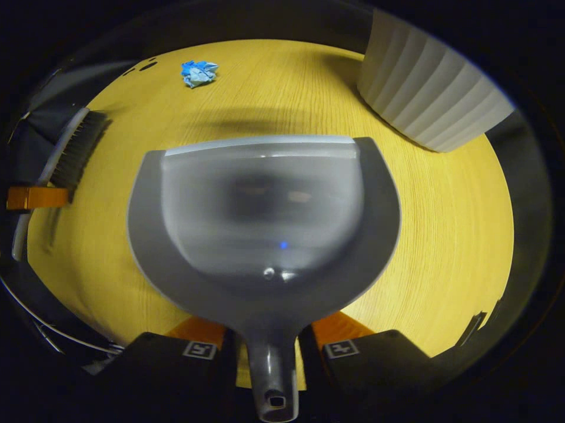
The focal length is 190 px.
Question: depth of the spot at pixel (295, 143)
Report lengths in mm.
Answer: 153 millimeters

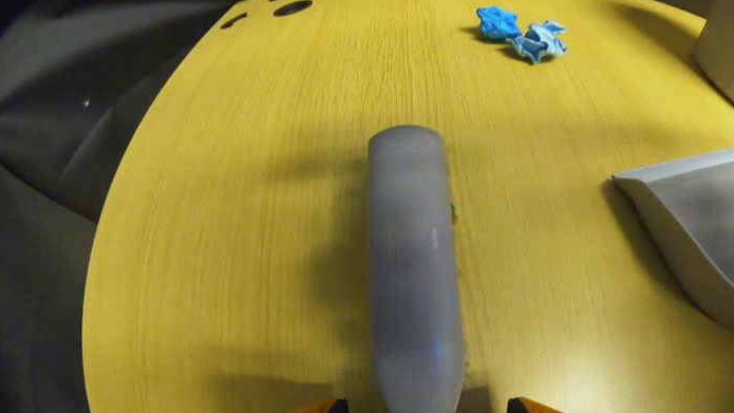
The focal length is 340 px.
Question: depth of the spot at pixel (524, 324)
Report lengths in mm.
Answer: 141 millimeters

